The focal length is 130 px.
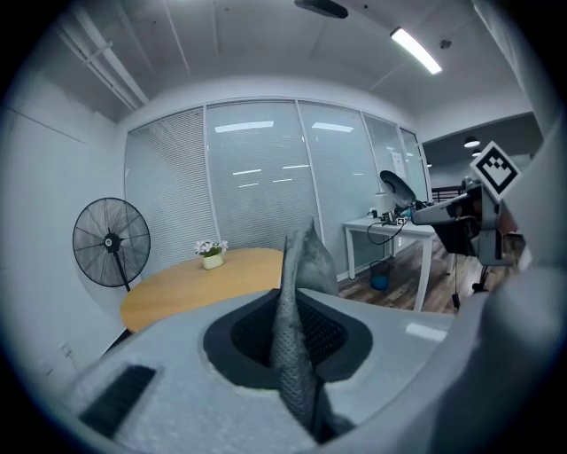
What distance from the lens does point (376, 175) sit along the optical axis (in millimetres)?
1698

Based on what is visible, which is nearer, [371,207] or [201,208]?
[201,208]

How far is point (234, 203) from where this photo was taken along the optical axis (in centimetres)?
127.9

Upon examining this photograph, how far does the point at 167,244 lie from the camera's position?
1124 millimetres

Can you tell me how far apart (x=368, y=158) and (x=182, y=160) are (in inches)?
93.45

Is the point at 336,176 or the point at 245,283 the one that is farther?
the point at 336,176

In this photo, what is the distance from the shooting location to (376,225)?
1100mm

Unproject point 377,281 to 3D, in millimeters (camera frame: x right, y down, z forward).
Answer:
(1062, 659, 1251)

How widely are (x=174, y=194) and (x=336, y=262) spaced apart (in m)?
2.007

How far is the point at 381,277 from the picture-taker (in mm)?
1244

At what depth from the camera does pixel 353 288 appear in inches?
54.52

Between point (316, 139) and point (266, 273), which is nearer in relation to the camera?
point (266, 273)

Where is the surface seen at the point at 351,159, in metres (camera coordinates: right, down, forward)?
(0.905, -0.855, 1.575)

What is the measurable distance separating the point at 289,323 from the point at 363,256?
2033 millimetres

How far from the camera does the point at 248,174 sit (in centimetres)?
129.3

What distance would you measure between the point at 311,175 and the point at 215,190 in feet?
3.412

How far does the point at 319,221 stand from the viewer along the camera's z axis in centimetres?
150.7

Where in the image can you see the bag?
(306, 257)
